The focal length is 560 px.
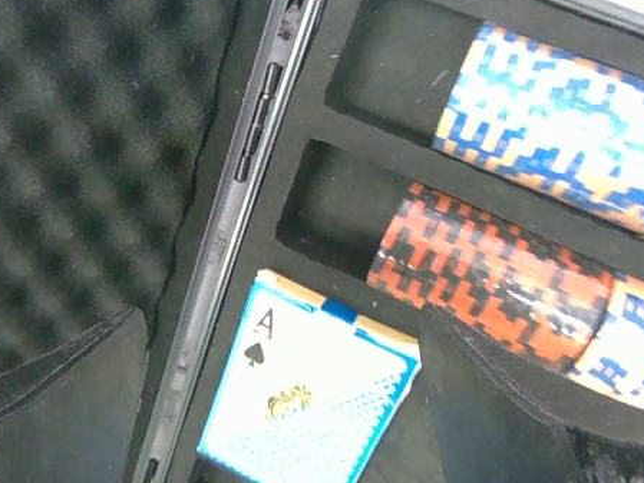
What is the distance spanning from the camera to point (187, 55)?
0.19 metres

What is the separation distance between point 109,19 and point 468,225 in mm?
128

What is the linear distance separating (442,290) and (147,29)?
0.12 metres

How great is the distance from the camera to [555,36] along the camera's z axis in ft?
0.52

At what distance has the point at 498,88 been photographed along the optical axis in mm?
155

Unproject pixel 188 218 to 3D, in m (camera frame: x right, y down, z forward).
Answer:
(-0.050, -0.009, 0.211)

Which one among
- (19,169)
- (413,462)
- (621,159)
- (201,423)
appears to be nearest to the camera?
(621,159)

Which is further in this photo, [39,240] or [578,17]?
[39,240]

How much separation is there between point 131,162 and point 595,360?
0.547 feet

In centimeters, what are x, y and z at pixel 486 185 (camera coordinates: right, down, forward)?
(5.1, -1.7, 17.7)

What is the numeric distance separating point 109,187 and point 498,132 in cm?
13.5

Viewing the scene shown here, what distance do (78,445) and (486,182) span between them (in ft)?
0.44

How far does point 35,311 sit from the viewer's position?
0.22 metres

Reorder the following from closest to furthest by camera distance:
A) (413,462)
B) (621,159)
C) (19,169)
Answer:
(621,159)
(19,169)
(413,462)

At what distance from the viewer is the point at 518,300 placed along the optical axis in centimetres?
16.9

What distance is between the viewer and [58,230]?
20.3cm

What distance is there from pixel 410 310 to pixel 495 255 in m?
0.04

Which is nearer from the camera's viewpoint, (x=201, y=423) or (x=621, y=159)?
(x=621, y=159)

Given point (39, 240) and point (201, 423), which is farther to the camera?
point (201, 423)

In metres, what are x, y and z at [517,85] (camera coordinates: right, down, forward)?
(0.053, -0.042, 0.154)

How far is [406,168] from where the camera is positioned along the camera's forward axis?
183mm

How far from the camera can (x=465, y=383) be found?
0.10 meters

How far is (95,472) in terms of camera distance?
0.11m
